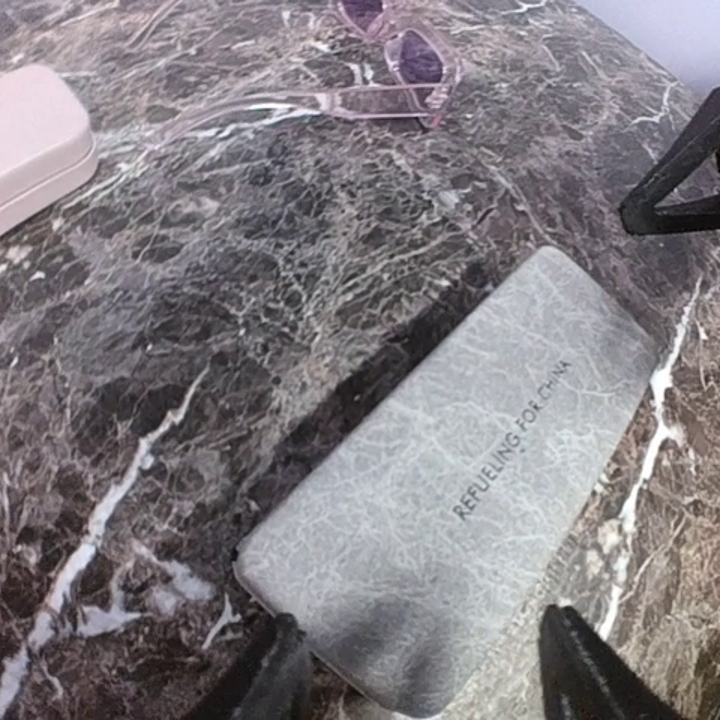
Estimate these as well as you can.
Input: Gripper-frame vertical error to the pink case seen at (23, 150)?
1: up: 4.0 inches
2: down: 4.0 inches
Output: 1
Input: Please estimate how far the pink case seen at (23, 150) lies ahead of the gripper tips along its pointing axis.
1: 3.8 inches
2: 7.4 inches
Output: 1
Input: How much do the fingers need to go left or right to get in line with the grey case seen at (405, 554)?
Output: left: 0.2 inches
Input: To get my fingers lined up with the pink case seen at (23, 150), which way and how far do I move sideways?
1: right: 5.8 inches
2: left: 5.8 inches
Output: 2
